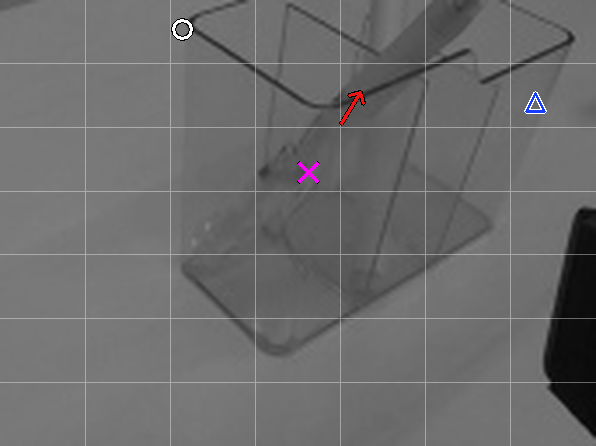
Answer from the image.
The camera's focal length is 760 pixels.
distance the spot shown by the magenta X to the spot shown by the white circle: 25.5 cm
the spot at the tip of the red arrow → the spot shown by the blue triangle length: 8.7 cm
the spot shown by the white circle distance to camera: 44.0 cm
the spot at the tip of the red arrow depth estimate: 22.8 cm
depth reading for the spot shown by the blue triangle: 28.6 cm
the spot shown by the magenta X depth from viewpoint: 21.5 cm
